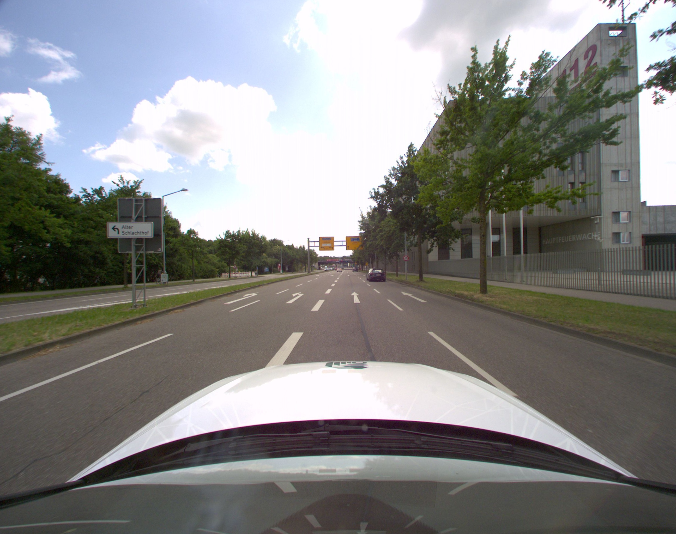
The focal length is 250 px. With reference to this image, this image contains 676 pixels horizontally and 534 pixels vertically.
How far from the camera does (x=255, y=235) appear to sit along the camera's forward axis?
171 ft

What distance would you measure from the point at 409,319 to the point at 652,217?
43278 mm

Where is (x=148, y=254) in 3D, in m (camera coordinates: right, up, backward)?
(-25.07, 1.46, -32.71)

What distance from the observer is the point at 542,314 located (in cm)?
688

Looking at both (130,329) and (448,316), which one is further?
(448,316)

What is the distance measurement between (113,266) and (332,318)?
117 ft

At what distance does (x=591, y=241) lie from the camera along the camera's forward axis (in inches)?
1274

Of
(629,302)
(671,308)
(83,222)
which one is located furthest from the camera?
(83,222)

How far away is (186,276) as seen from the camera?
44.3 m

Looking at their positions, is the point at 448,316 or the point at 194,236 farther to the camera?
the point at 194,236

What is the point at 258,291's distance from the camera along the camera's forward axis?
15.9 m

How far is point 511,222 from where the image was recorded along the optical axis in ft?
114

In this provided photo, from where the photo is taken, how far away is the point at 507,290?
1445 cm

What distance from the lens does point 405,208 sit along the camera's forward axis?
20736 mm

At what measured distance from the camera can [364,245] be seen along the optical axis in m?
48.8

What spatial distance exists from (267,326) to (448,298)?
356 inches

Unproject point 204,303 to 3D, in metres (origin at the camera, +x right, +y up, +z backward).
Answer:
(-5.92, -1.60, -10.85)

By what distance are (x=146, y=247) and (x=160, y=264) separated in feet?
12.2

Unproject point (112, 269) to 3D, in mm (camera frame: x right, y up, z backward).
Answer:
(-27211, -440, -29940)

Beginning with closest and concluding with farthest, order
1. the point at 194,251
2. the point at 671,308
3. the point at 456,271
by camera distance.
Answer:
the point at 671,308, the point at 456,271, the point at 194,251

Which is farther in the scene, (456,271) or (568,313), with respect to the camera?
(456,271)

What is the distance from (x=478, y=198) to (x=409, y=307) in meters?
6.82

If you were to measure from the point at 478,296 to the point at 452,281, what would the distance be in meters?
11.9
